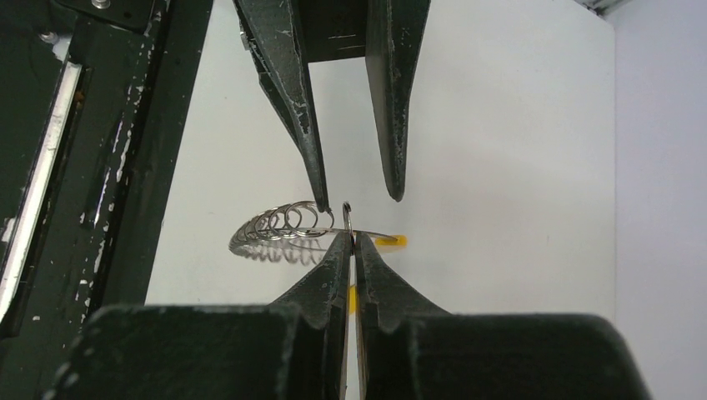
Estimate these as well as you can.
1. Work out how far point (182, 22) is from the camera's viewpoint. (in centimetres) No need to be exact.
I'd say 36 centimetres.
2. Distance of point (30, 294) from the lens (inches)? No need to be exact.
Approximately 11 inches.
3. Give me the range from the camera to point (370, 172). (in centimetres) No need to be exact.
About 43 centimetres.
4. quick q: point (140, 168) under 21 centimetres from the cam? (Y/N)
N
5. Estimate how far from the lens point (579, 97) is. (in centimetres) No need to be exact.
Point (579, 97) sits about 62 centimetres away.
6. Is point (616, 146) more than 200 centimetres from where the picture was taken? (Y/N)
N
